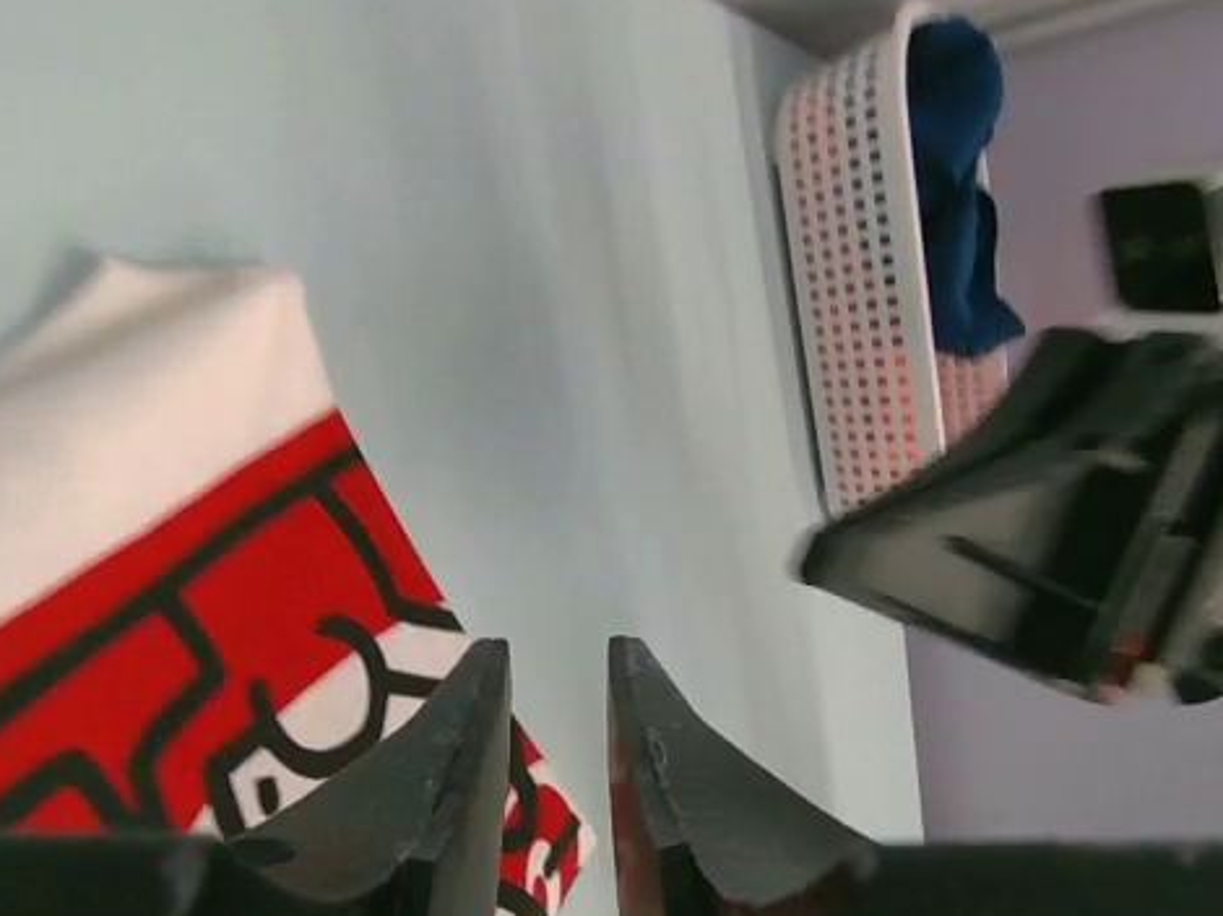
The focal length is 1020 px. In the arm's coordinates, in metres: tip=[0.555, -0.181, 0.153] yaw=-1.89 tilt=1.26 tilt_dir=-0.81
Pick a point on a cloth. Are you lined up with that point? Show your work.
Cloth: pixel (115, 592)
Spot straight below the gripper: (50, 649)
Offset right in the image ≈ 0.016 m
Offset up in the image ≈ 0.014 m
Image right, in the arm's axes = (cos(yaw), sin(yaw)) = (cos(-1.89), sin(-1.89)) = (-0.314, -0.949)
Image up, in the arm's axes = (-sin(yaw), cos(yaw)) = (0.949, -0.314)
Move = offset right · image right + offset up · image up = 0.016 · (-0.314, -0.949) + 0.014 · (0.949, -0.314) = (0.008, -0.020) m
New position = tip + move = (0.555, -0.181) + (0.008, -0.020) = (0.563, -0.201) m
Distance to move = √(0.008² + (-0.020)²) = 0.022 m
Lined up (within 0.02 m)? 0.022 ≥ 0.02, so no
